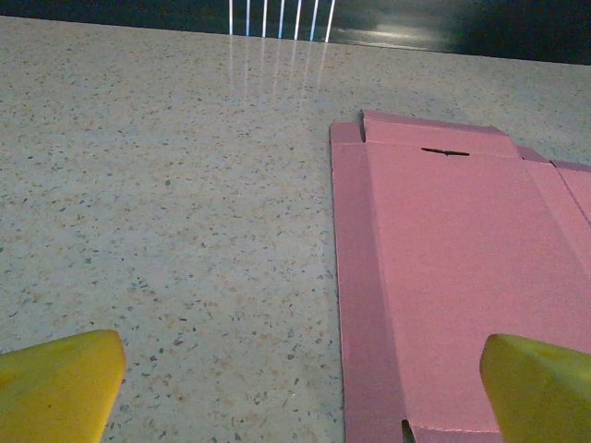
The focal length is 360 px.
**Tell me which of the surface at 345,89 and the surface at 84,322 sits nearer to the lens.**
the surface at 84,322

**Could you estimate how far the surface at 400,143 is from the camera? (Unit: cm)**
28.9 centimetres

**Can you tell if the surface at 558,369 is more than 10 centimetres away from the camera? Write 1 for yes and 0 for no.**
0

